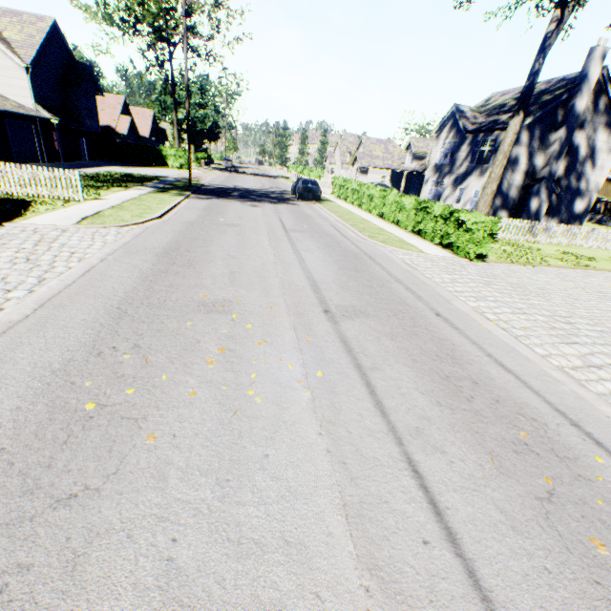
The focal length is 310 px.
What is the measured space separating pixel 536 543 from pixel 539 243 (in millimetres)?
21847

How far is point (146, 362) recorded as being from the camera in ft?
14.1

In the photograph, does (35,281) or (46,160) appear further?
(46,160)

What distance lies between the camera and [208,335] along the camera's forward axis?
16.8 ft

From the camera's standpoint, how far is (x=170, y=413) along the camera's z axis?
139 inches

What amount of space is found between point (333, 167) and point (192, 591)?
235 ft

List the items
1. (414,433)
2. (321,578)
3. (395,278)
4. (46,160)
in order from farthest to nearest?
(46,160) > (395,278) > (414,433) > (321,578)

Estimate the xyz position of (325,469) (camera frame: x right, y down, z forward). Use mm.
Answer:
(202, 1686, 3146)

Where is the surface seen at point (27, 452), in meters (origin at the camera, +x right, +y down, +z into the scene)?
(-2.65, 1.40, 2.91)

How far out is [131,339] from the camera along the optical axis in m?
4.75

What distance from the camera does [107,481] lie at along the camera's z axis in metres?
2.75

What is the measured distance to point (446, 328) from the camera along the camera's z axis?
648 centimetres

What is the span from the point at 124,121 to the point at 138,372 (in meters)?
49.3

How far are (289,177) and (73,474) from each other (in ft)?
189

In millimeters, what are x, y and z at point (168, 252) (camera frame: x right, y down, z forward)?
(-3917, -1515, 8734)

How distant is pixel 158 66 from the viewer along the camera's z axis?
36.5 m

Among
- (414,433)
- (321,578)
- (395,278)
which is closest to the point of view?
(321,578)

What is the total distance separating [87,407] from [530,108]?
31.3 metres

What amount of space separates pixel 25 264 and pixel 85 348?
13.2 ft

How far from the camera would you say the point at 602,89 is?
2209cm

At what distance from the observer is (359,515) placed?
2.77 meters

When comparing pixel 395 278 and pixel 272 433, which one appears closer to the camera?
pixel 272 433

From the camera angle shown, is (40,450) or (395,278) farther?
(395,278)
